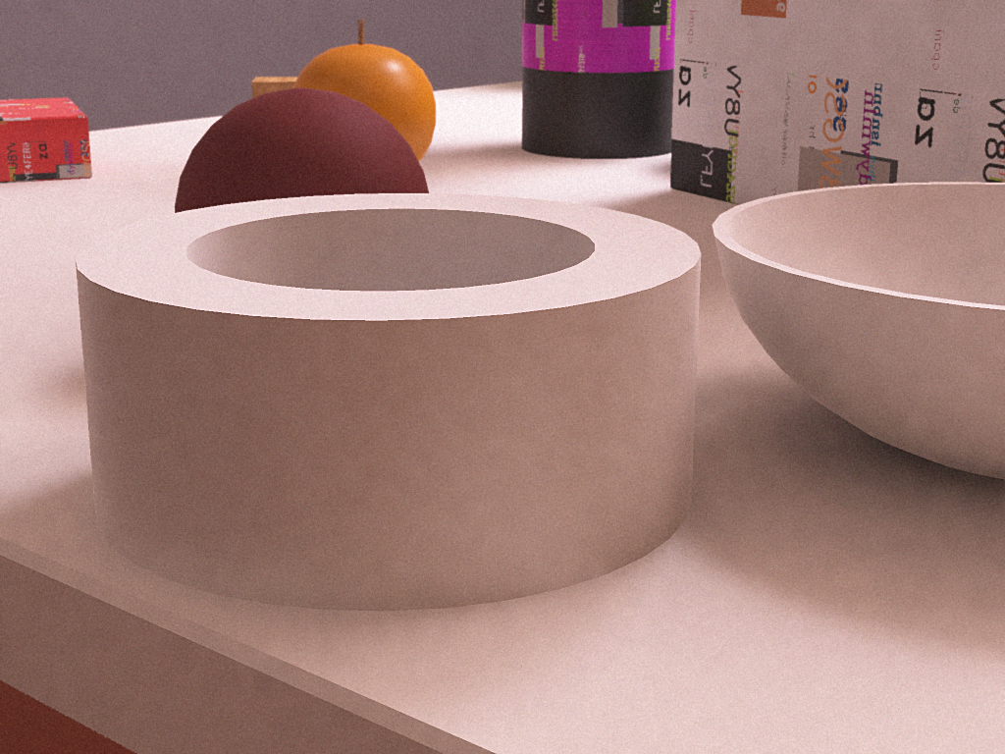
camera range to pixel (555,517): 25.1 cm.
pixel (884,311) observed depth: 27.1 cm.
pixel (718,680) vs pixel (433,63) closest: Pixel (718,680).
